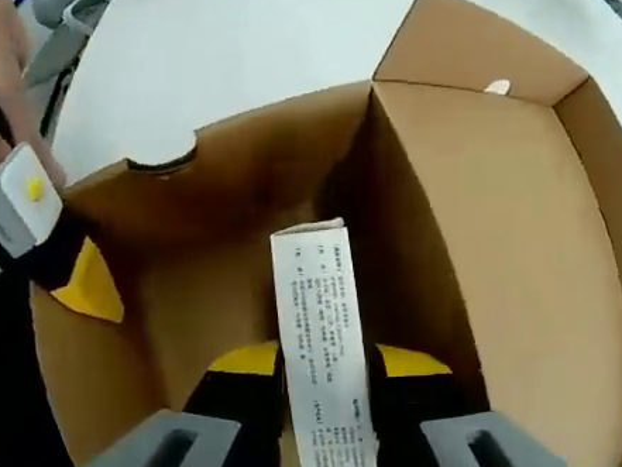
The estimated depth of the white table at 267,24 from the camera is 21.8 cm.
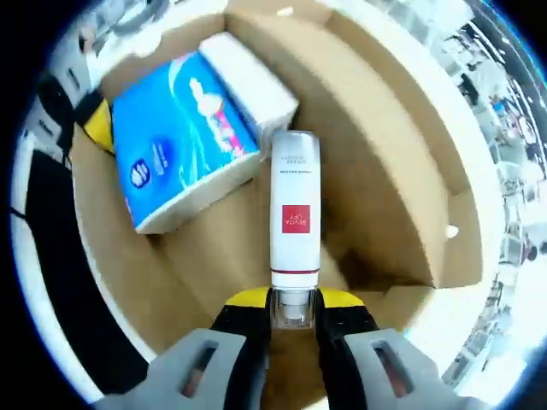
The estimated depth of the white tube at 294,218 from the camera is 9.5 cm.
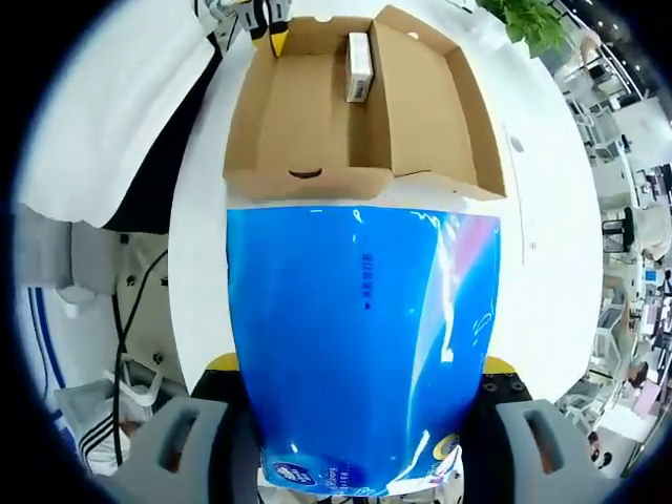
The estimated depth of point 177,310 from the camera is 22.7 cm.
